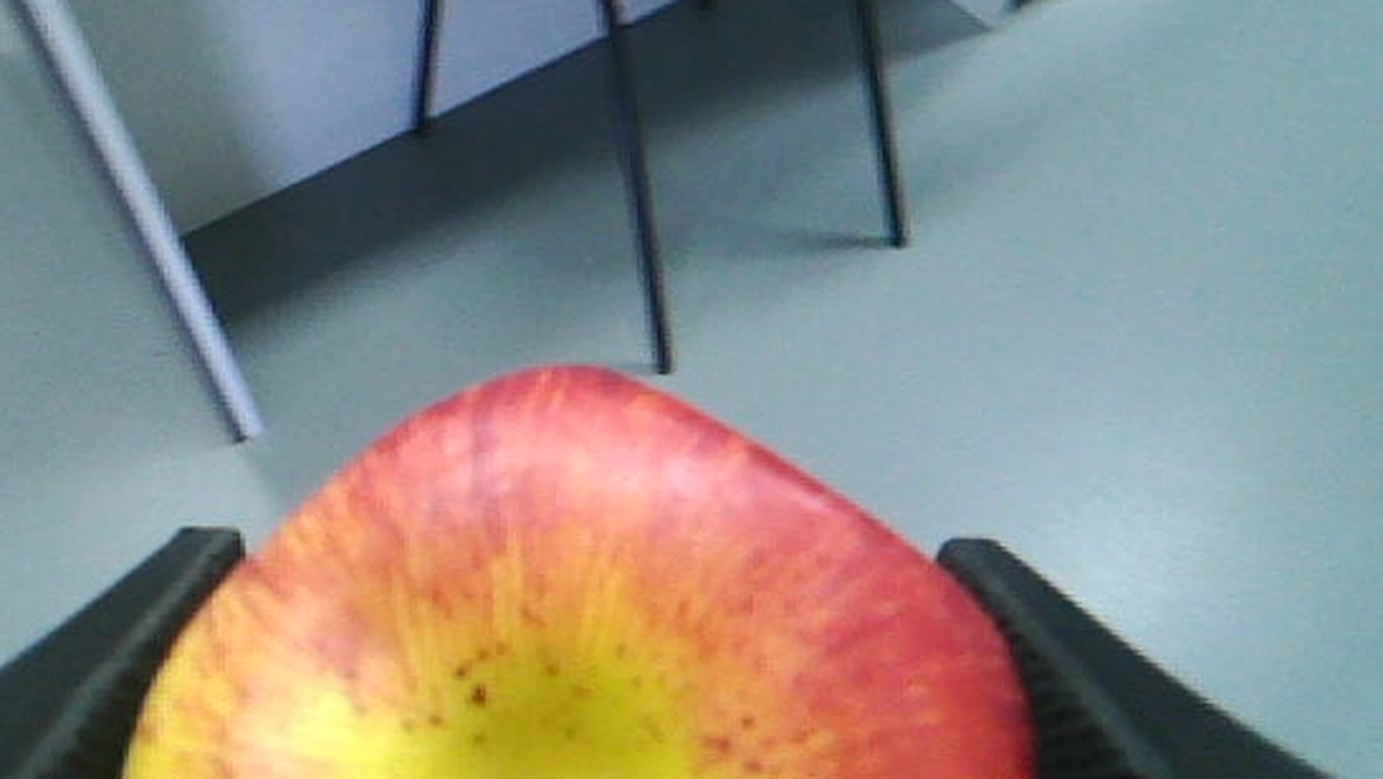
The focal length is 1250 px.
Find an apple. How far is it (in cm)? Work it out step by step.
Pixel: (575, 684)
Edges: (168, 662), (1010, 662)
Span in the image = 1010 - 168 = 842 px
Real span ≈ 6.4 cm
Depth = focal length * real span / span in the image = 1250 * 6.4 / 842 = 9.5 cm
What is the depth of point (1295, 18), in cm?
177.3
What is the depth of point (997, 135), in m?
1.657
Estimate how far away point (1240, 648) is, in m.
1.216
